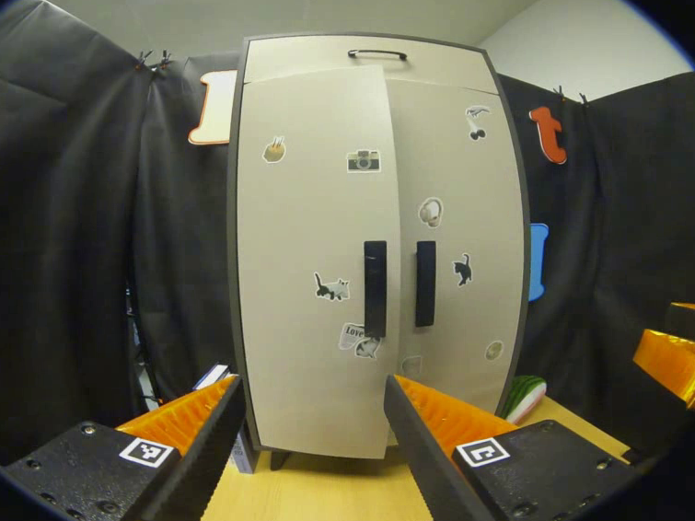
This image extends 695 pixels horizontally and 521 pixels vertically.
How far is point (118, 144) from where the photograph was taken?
56.5cm

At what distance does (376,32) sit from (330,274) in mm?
562

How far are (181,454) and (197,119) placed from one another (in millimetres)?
925

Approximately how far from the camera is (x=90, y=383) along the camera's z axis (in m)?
0.451

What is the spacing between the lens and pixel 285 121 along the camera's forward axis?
39.3 cm

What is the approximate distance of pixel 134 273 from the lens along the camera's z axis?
687 mm

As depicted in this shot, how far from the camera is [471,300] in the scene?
42.7 centimetres

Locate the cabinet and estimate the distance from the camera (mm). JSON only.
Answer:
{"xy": [373, 238], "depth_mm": 372}

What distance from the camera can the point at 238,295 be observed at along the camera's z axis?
0.433 meters

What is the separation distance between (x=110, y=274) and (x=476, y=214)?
836mm

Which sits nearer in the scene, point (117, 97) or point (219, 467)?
point (219, 467)

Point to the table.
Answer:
(308, 505)

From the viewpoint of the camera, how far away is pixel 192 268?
76.0cm

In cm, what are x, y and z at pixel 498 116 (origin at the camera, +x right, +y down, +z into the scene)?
(28.0, -28.6, 41.8)

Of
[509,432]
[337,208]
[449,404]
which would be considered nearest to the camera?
[509,432]

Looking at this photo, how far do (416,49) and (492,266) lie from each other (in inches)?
18.94

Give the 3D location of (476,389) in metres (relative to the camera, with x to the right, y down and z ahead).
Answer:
(0.238, 0.263, 0.449)

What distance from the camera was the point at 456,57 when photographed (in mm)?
418

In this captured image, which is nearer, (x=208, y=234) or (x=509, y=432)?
(x=509, y=432)
